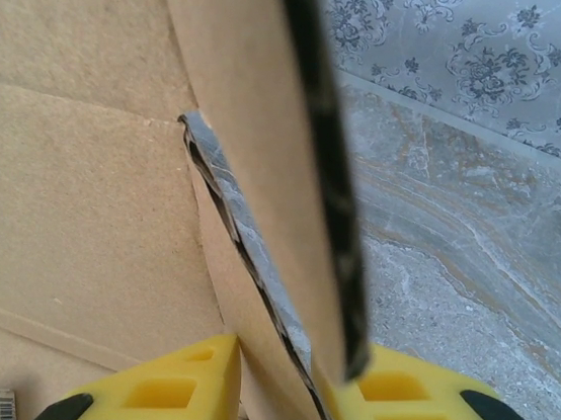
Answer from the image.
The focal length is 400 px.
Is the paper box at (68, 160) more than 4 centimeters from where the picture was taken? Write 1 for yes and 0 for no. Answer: 1
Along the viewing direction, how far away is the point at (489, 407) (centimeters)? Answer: 6.0 centimeters.
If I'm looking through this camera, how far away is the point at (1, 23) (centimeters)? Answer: Somewhere near 7.5 centimeters.
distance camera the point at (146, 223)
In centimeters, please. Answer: Depth: 10.7 centimeters.
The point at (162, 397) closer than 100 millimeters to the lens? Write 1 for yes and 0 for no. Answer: 1
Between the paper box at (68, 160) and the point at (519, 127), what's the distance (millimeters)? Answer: approx 316 millimeters
